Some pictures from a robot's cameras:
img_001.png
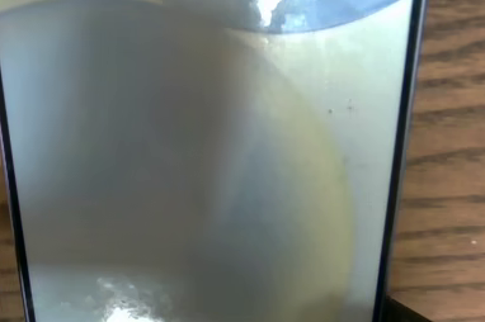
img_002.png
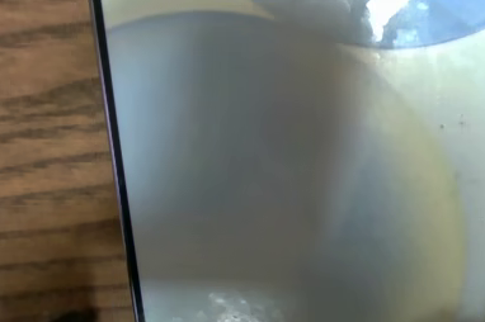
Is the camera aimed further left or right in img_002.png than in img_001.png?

Left

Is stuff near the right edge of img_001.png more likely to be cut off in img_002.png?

Yes

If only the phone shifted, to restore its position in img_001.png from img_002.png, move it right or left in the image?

Left

